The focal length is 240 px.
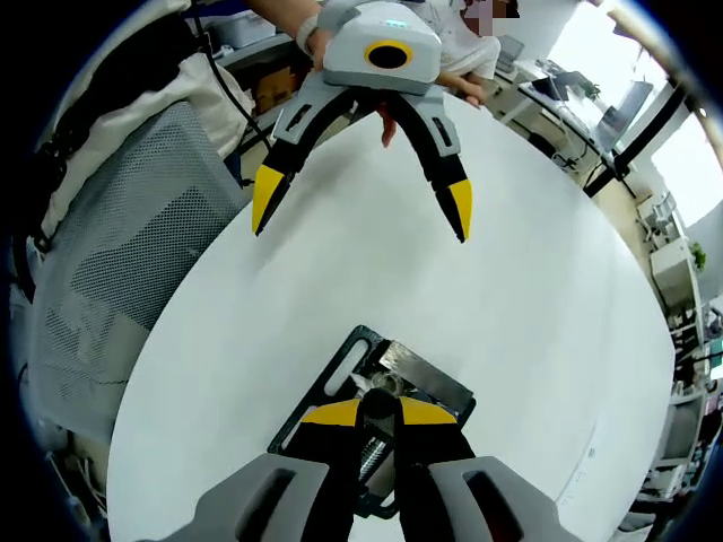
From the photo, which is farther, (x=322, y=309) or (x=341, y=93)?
(x=322, y=309)

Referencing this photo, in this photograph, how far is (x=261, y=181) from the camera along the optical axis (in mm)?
142

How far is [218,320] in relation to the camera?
0.20m

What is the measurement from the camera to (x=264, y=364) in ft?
0.63

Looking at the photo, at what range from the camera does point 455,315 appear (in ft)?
0.74

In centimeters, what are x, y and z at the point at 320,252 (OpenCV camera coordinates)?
(-5.2, -3.4, 23.1)

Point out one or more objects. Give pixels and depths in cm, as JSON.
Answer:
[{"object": "stopper", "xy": [377, 399], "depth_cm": 11.8}]

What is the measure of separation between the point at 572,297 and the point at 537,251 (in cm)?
9.0

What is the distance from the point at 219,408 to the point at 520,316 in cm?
33.0

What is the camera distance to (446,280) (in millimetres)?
237

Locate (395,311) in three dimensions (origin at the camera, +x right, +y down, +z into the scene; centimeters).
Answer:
(2.2, 2.3, 22.2)

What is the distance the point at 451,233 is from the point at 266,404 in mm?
260

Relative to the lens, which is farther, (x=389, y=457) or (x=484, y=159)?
(x=484, y=159)

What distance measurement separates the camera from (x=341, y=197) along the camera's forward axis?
0.25 m

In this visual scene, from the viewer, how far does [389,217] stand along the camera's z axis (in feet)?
0.83

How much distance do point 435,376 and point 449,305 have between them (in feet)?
0.28

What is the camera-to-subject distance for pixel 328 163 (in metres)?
0.27
